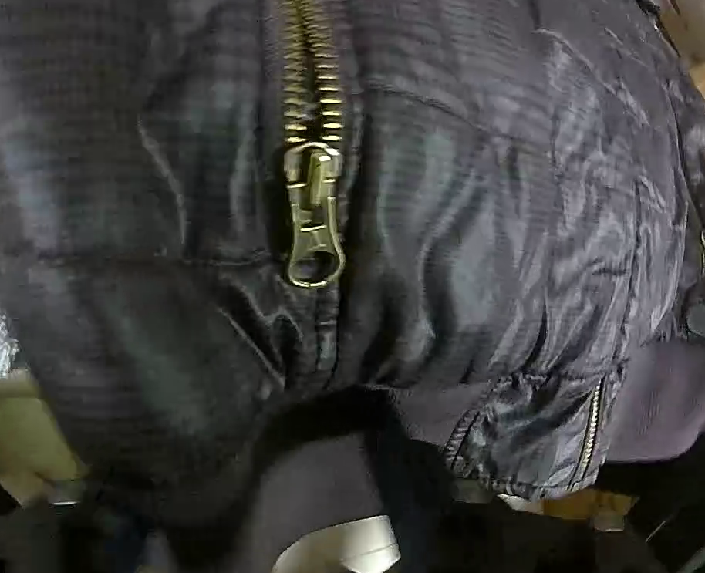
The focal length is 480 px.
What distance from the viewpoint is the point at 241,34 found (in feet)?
0.27

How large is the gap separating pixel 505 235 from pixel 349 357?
0.06 m

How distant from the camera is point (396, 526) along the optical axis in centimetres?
8.3

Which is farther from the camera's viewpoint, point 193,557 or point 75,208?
point 193,557

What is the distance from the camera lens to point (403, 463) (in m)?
0.09

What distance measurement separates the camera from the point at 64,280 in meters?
0.07

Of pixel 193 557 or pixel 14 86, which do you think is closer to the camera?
pixel 14 86

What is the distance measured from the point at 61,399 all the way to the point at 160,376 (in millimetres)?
20

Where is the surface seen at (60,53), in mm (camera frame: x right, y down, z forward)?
(-48, -40, 62)

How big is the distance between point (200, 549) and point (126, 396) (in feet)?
0.17

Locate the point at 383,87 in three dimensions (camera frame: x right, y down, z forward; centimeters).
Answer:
(0.8, -4.5, 10.2)

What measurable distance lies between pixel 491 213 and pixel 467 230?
0.46 inches

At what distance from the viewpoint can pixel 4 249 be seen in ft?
0.21

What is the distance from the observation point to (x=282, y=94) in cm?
8.8

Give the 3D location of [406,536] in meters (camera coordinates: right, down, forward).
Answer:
(0.012, 0.045, 0.078)

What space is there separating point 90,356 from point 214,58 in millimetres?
60

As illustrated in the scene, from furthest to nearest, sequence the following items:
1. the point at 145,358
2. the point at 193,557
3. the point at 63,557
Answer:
1. the point at 193,557
2. the point at 145,358
3. the point at 63,557

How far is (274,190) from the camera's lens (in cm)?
9.1

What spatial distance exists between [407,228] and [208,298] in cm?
4.8

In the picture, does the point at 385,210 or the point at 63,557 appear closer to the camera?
the point at 63,557

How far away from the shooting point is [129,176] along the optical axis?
0.07 meters

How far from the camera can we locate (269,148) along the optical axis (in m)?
0.09

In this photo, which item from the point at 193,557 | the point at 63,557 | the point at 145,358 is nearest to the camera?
the point at 63,557
